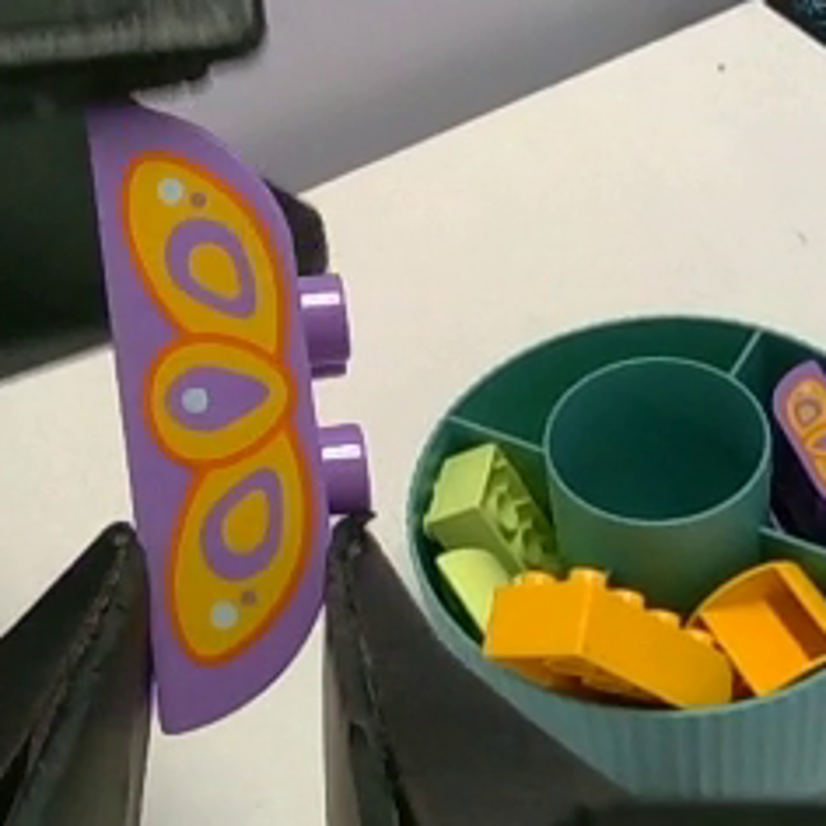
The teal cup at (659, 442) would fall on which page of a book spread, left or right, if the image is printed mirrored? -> Left.
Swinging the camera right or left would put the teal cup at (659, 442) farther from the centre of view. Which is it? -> Left.
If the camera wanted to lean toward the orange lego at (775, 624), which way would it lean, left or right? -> Right.
